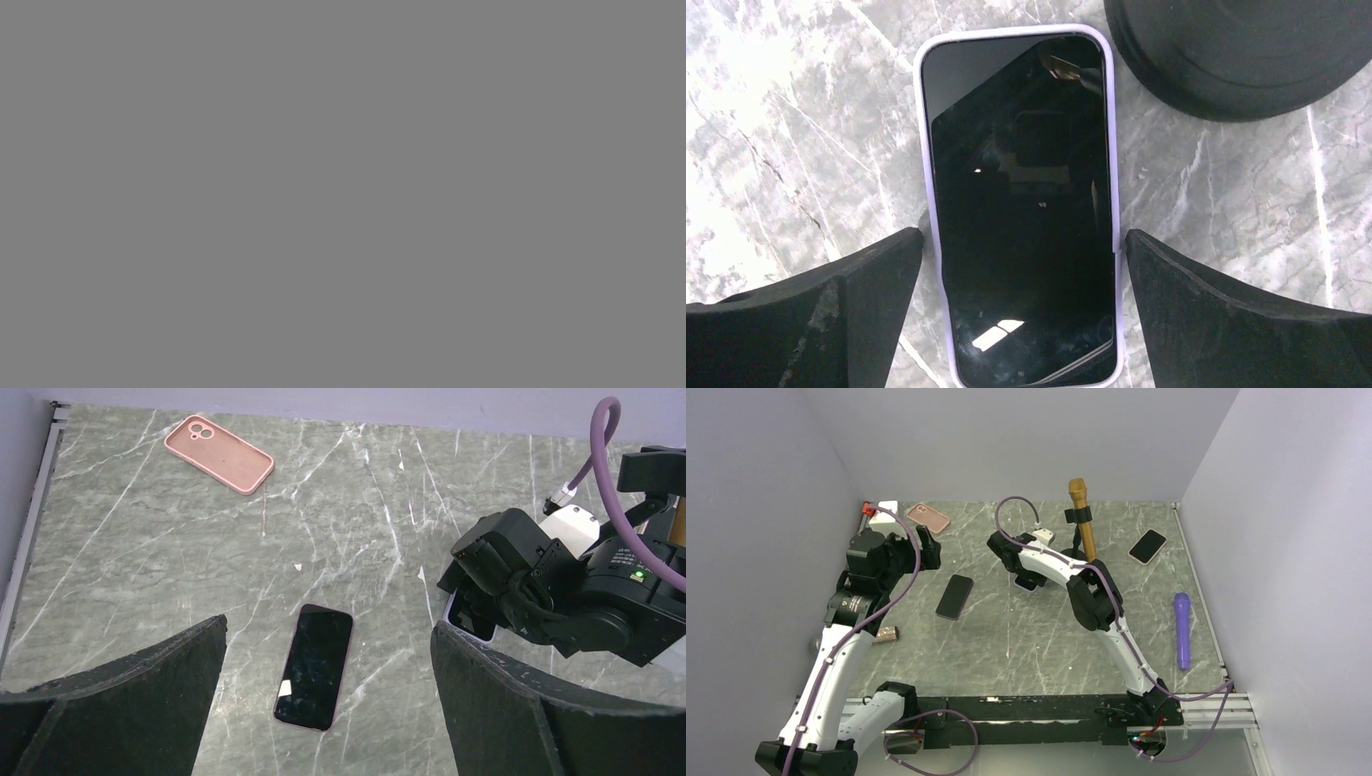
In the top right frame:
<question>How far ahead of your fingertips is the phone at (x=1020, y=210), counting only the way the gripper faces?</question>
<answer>0.8 cm</answer>
